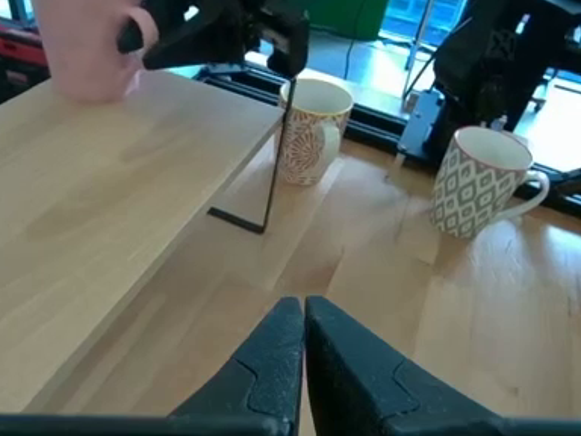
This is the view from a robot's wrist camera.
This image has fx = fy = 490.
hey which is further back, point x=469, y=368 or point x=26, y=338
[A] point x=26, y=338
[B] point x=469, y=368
B
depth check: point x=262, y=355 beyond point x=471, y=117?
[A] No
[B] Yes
A
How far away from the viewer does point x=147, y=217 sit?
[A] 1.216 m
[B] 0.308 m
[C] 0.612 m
B
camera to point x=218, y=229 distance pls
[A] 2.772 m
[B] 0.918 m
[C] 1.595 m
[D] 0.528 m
D
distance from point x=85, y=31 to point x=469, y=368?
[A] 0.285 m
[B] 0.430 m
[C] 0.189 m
B
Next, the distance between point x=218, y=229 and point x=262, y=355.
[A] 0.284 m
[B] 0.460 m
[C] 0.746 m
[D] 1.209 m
B
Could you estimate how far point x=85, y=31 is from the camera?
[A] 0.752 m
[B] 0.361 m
B
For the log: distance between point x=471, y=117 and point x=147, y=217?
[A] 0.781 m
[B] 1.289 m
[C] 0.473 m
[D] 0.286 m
C
